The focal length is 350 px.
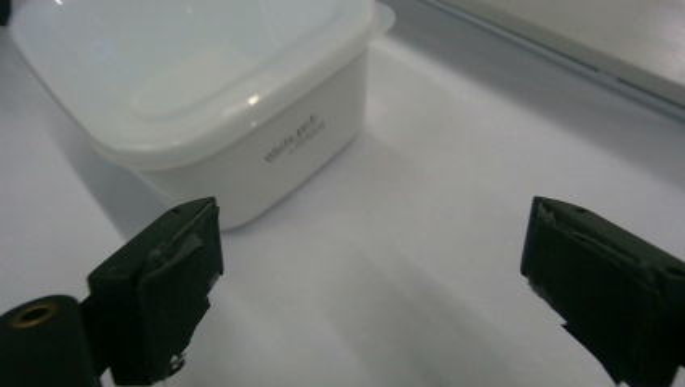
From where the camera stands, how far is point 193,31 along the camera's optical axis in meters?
0.239

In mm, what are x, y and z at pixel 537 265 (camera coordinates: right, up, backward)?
(48, -18, -87)

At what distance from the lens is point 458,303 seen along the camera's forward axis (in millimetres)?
138

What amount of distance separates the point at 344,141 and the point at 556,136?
0.108 metres

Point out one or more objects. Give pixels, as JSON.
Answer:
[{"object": "container", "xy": [210, 97]}]

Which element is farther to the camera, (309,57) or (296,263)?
(296,263)

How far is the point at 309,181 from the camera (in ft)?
0.563

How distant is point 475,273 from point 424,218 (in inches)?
1.24

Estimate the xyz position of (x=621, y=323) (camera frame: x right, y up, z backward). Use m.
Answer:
(0.052, -0.024, -0.065)

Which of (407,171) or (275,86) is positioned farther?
(407,171)

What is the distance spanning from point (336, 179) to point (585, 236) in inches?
4.44

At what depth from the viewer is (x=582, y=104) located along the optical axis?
189mm

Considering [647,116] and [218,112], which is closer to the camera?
[218,112]

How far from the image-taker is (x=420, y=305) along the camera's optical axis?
5.46 inches

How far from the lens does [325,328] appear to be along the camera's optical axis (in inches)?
5.34

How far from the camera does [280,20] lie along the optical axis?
0.241 metres

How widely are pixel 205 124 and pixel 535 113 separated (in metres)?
0.167

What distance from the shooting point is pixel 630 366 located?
0.063m
